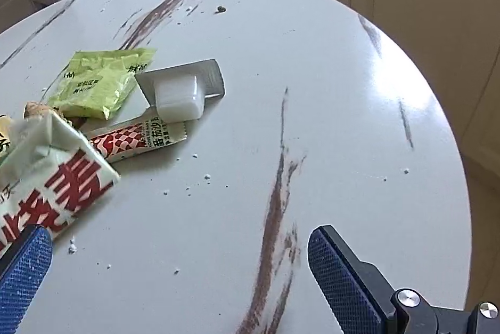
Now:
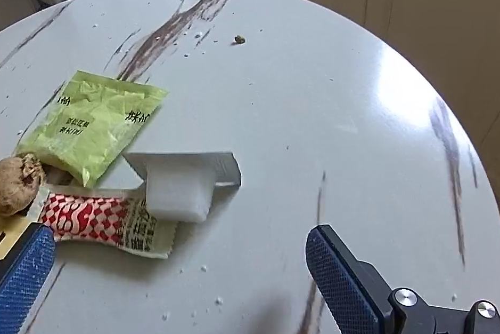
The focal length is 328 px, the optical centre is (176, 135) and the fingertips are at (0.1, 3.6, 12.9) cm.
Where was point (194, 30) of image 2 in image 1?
[185, 6]
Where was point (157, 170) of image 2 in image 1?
[162, 82]
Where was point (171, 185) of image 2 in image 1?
[174, 88]
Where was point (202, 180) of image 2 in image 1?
[197, 82]
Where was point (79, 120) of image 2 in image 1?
[88, 81]
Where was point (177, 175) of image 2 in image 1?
[178, 81]
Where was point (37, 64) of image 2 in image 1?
[55, 43]
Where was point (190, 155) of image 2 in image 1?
[187, 65]
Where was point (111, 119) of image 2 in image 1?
[116, 74]
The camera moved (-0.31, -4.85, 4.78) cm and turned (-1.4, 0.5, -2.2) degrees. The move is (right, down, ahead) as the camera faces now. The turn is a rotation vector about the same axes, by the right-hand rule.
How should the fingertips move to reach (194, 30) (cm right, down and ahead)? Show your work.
In image 1: (185, 6)
Lens distortion: too large to triangulate
Depth by eye ≈ 25.0 cm
Right of the camera ≈ 1.5 cm
Down from the camera ≈ -8.3 cm
From the fingertips = (right, down, depth) - fingertips = (1.5, -8.3, 25.0) - (0.1, 3.6, 12.9) = (1.4, -11.9, 12.1) cm
If I closed now, would that point be between the fingertips? no
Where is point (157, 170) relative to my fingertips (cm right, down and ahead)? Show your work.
In image 1: (162, 82)
Lens distortion: small
With the camera's turn undone = (162, 82) rotated by (1.4, -0.5, 2.2) degrees = (161, 73)
Disparity in y = 73 - 170 = -97 px
Pixels from centre = 73 - 135 = -62 px
Depth = (focal length · move down - pixels from centre · move ahead) / disparity = (328 · (-4.85) - (-62) · 4.78) / (-97) = (-1590.8 - (-296.36)) / (-97) = -1294.44 / (-97) = 13.3 cm
Right of the camera = (x - centre x) · depth / focal length = (157 - 176) · 13.3 / 328 = -0.8 cm
Down from the camera = (y - centre y) · depth / focal length = (170 - 135) · 13.3 / 328 = 1.4 cm
From the fingertips = (right, down, depth) - fingertips = (-0.8, 1.4, 13.3) - (0.1, 3.6, 12.9) = (-0.9, -2.2, 0.4) cm
If I closed now, would that point be between the fingertips? no
